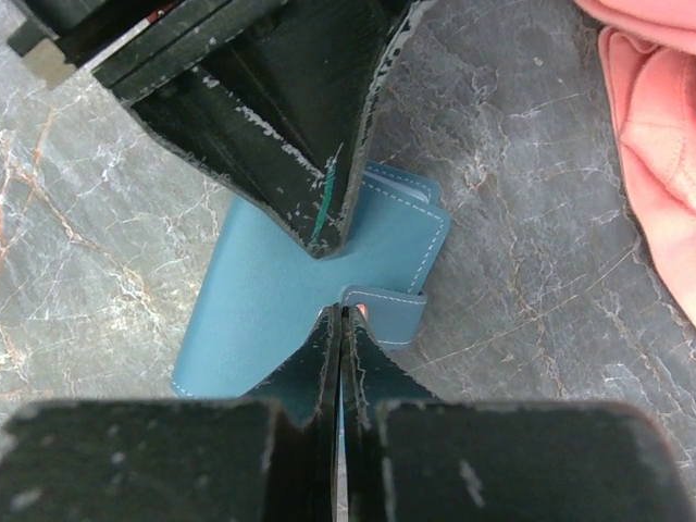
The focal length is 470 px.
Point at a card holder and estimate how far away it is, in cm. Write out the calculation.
Pixel: (270, 287)
Edge pixels: (194, 307), (441, 244)
Span in pixels = √((441 - 194)² + (307 - 244)²) = 255 px
Real span ≈ 9.4 cm
Depth = focal length · real span / span in pixels = 470 · 9.4 / 255 = 17.3 cm
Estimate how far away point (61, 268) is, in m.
0.184
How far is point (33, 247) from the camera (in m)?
0.182
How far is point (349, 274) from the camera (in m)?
0.171
